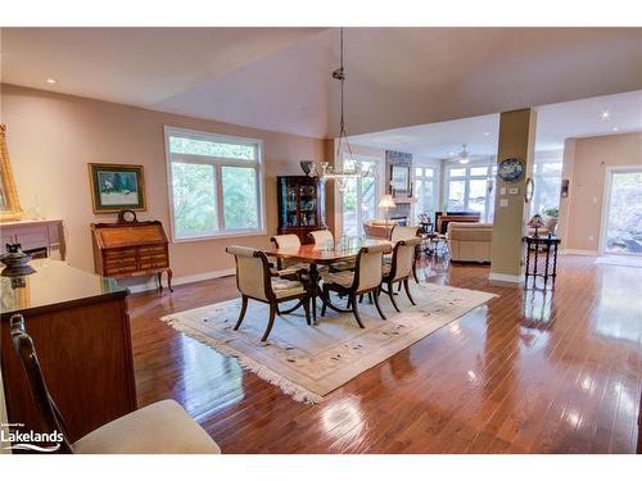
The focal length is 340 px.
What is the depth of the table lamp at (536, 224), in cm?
543.6
